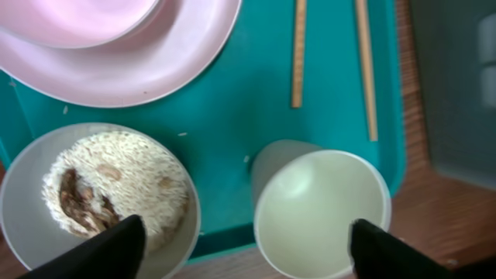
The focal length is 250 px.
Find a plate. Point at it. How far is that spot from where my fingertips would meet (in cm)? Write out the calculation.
Where the fingertips would meet: pixel (246, 229), depth ≈ 9.5 cm
Plate: pixel (121, 74), depth ≈ 17.8 cm
Ahead = object depth - fingertip depth = 17.8 - 9.5 = 8.3 cm
Right of the fingertips ≈ -9.0 cm
Down from the fingertips ≈ -8.1 cm
Distance = sqrt(ahead^2 + right^2 + down^2) = sqrt(8.3^2 + (-9.0)^2 + (-8.1)^2) = 14.7 cm
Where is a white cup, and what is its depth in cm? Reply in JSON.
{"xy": [302, 240], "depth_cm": 16.8}
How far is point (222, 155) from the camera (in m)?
0.208
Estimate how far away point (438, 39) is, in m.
0.194
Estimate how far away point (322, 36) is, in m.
0.200
